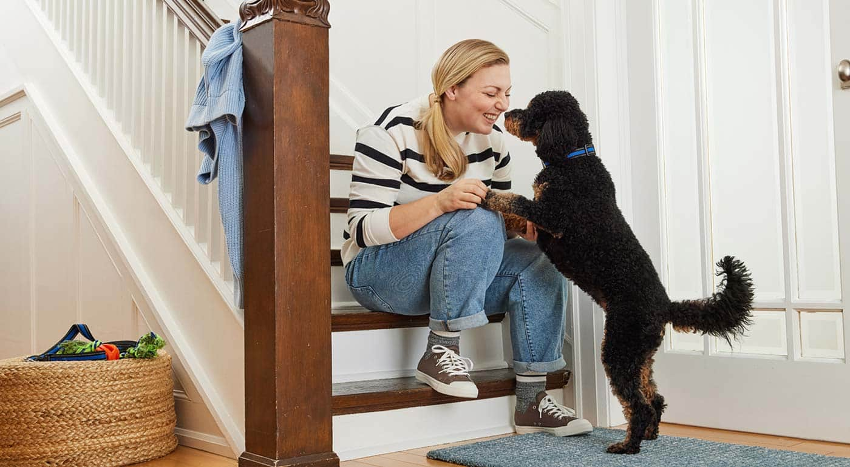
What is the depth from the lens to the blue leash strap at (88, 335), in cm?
192.5
